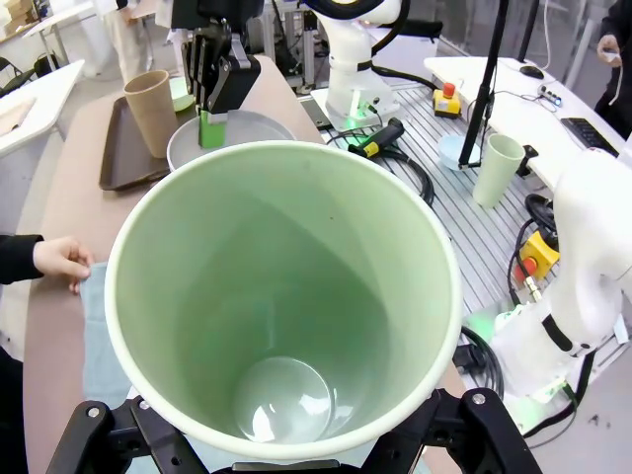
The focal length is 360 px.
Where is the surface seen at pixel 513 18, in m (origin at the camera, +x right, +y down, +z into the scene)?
(1.996, -2.199, 2.579)

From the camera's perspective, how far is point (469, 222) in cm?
74.6

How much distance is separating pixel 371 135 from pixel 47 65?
3848mm

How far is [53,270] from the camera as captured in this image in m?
0.45

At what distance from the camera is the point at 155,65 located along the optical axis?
297.0 centimetres

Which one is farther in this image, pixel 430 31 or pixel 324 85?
pixel 324 85

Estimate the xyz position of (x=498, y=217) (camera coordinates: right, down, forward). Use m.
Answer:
(0.441, -0.062, 0.755)

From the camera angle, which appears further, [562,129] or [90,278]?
[562,129]

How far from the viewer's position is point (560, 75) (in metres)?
2.17

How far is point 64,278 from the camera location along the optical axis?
19.54 inches

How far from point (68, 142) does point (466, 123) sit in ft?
3.70

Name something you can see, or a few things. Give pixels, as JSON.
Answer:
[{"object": "pale green tumbler", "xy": [281, 296]}]

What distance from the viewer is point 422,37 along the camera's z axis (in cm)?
211.9

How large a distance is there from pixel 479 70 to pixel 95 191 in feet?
4.14

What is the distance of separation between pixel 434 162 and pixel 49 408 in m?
0.95

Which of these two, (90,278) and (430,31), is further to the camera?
(430,31)

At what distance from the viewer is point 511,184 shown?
2.706ft

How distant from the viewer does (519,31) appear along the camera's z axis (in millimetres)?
2574
